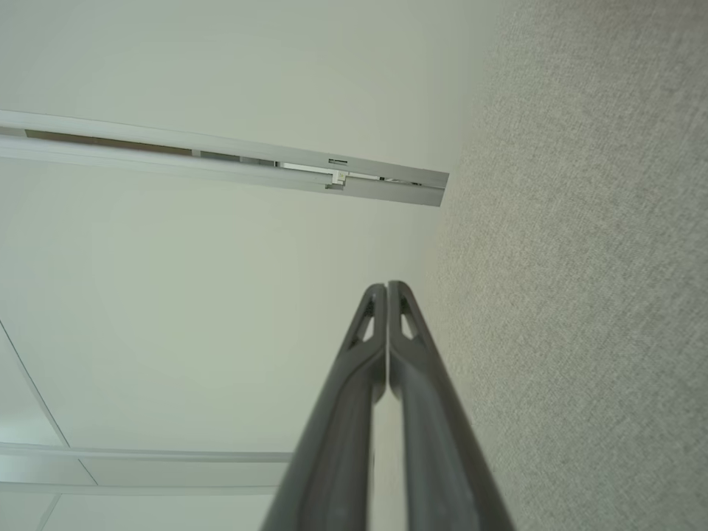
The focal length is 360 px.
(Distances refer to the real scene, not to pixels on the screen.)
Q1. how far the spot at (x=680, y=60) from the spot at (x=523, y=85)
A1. 5.0 inches

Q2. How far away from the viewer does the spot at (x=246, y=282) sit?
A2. 33.2 inches

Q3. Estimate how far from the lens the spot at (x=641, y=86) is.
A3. 6.1 inches

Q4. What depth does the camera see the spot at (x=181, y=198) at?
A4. 28.7 inches

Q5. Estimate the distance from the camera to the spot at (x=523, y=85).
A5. 10.0 inches

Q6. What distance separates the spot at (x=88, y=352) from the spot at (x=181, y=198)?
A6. 20.1 inches

